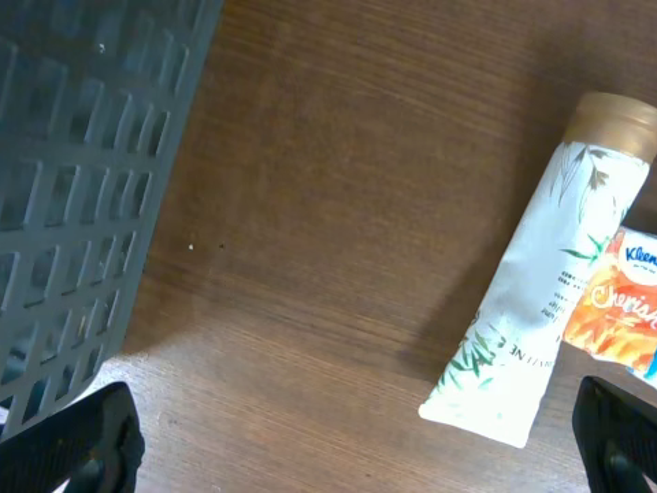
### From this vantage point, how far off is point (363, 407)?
~30 centimetres

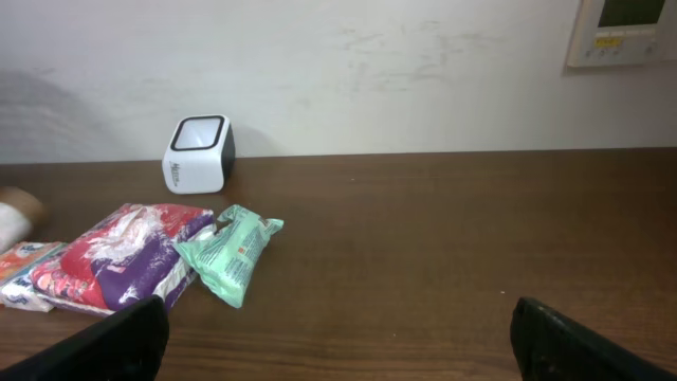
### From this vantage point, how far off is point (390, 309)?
~32 centimetres

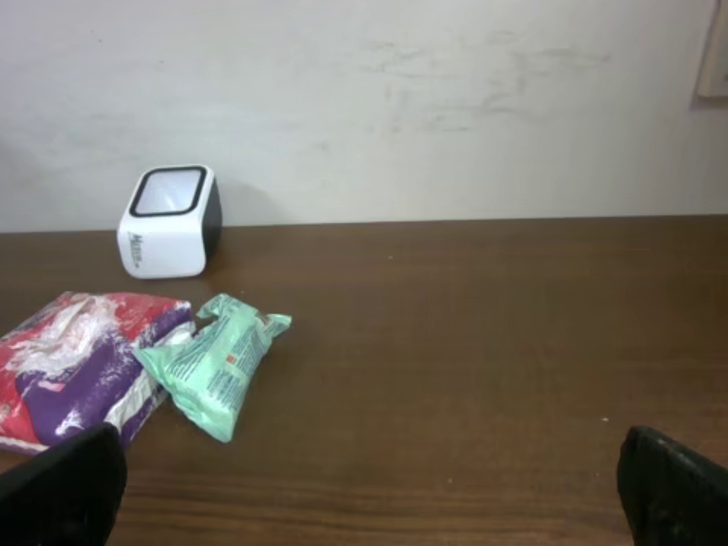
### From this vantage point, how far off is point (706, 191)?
~59 centimetres

